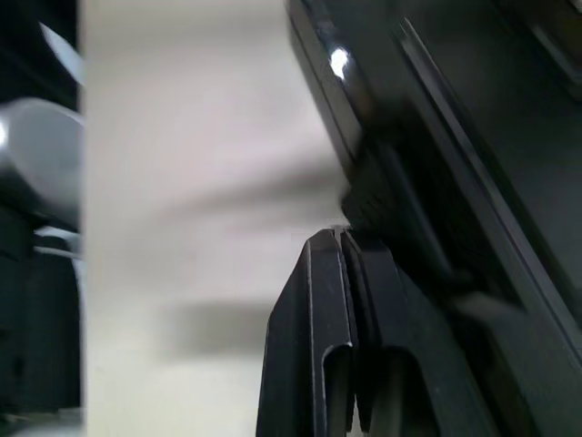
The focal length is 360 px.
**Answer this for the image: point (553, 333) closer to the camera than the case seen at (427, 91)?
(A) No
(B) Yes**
B

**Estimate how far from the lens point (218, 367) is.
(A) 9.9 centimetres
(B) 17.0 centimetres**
A

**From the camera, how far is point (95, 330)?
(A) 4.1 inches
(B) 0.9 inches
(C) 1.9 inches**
A

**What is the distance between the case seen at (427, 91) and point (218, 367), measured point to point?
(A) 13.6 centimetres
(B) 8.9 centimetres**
B

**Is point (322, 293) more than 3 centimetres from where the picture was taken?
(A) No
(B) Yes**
B

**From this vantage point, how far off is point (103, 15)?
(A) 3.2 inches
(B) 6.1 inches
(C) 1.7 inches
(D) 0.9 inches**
B

